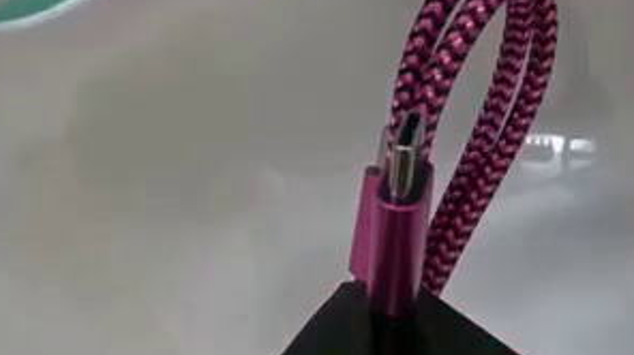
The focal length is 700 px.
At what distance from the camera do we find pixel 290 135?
6.62 inches

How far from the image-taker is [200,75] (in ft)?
0.548

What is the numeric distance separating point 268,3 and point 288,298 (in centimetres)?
7.4

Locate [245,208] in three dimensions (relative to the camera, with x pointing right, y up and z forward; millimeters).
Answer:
(-18, -8, 175)

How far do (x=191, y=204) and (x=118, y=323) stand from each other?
0.039 meters

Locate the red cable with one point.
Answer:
(457, 101)

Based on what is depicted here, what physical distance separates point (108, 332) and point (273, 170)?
62mm

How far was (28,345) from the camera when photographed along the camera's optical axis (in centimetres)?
15.2

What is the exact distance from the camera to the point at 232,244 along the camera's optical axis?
17.9 cm

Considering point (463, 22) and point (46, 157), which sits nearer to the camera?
point (463, 22)

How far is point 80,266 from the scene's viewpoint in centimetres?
17.8

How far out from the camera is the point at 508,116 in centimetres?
11.1

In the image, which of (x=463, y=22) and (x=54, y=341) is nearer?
(x=463, y=22)

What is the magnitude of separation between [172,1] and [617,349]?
0.137m

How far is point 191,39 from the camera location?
6.49 inches

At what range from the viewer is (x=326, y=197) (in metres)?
0.171

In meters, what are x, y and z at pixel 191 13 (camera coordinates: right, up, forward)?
(-0.029, 0.038, 0.163)
